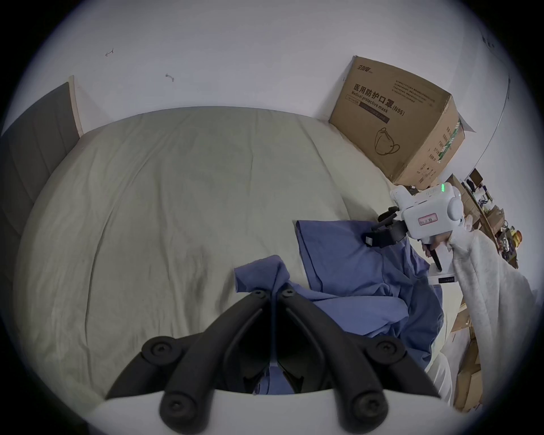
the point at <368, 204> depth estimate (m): 0.39
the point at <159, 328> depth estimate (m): 0.14
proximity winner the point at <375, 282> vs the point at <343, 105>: point at <375, 282>
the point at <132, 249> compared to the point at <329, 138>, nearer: point at <132, 249>
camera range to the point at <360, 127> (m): 0.68
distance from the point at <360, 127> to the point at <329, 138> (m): 0.23
